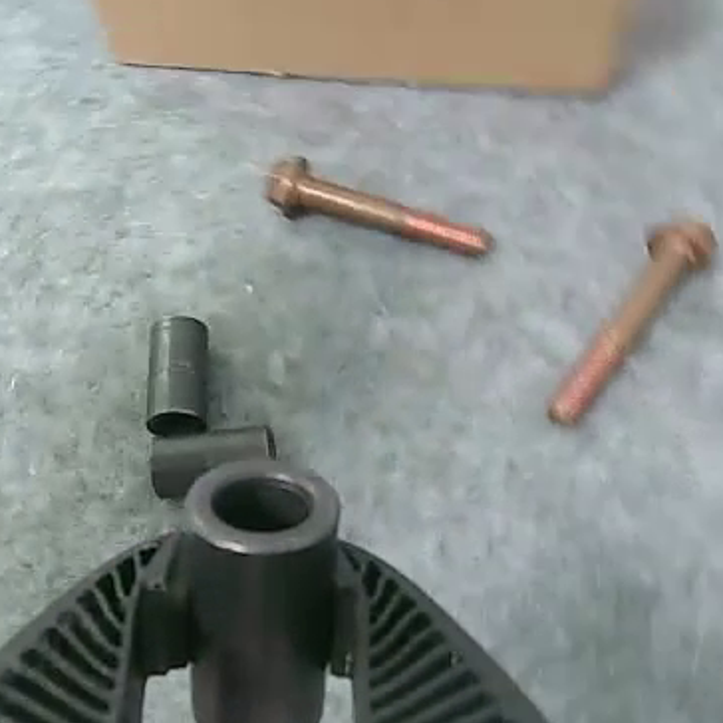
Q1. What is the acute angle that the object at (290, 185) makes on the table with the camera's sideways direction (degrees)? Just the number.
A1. 25

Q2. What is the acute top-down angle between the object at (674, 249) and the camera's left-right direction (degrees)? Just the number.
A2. 49

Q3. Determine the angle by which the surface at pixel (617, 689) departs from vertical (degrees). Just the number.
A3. 90

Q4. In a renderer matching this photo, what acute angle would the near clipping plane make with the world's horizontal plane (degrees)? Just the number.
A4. 32

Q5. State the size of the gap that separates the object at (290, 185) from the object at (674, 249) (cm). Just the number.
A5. 4.3

